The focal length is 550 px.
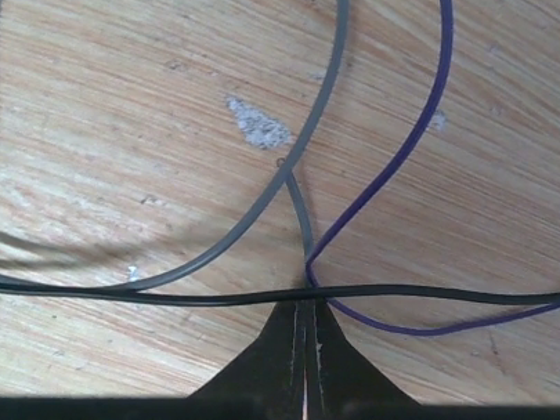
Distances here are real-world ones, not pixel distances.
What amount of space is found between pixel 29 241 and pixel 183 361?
52mm

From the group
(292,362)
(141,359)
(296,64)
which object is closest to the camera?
(292,362)

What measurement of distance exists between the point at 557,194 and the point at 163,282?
0.363 feet

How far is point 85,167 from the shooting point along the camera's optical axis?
0.463ft

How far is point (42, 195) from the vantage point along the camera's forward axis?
143 millimetres

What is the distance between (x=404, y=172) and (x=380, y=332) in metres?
0.047

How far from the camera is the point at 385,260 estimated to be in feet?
0.489

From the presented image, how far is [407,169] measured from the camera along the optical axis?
0.142 metres

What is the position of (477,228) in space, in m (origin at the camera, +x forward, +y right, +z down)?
(0.147, 0.055, 0.005)

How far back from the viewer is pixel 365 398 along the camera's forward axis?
0.077 meters

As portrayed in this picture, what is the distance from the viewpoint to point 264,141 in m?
0.140

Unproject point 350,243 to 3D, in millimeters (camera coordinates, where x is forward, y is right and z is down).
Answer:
(147, 19, 9)

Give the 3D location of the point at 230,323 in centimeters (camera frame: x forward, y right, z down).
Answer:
(15.3, -1.4, 3.2)

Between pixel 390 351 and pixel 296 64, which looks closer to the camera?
pixel 296 64

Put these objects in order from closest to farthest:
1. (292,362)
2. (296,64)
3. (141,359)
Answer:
(292,362), (296,64), (141,359)

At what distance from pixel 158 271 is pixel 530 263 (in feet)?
0.342

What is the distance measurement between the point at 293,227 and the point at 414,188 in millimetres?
34

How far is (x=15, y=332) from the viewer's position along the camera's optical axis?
153mm

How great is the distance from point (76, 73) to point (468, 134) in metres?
0.098

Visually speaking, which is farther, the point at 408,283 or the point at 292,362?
the point at 408,283

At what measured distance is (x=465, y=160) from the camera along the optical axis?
142 millimetres

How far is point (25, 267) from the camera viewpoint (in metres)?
0.148

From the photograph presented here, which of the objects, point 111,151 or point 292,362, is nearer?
point 292,362
